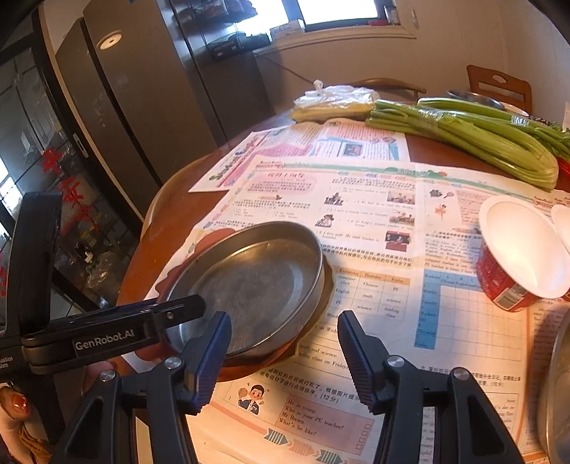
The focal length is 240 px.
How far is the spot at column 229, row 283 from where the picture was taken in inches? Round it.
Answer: 8 in
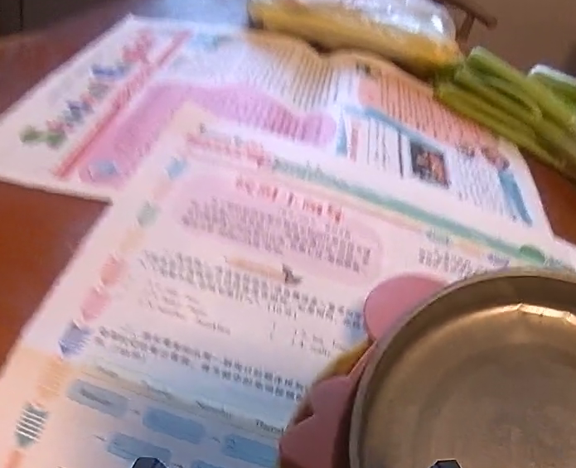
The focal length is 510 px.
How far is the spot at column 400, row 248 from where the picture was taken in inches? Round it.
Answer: 11 in
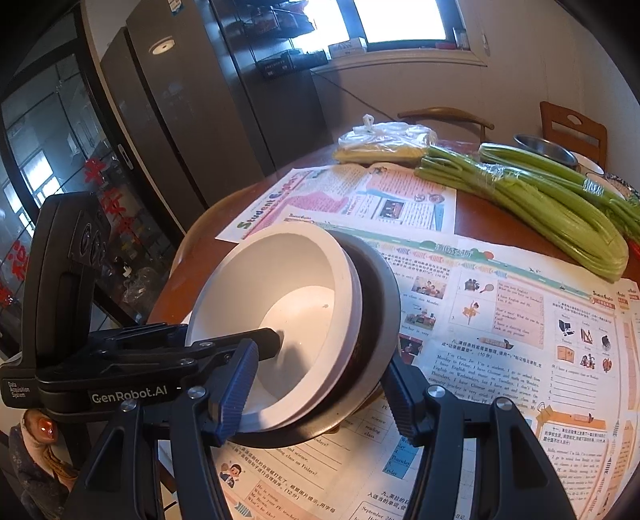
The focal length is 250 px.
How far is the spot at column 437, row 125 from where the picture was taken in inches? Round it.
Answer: 38 in
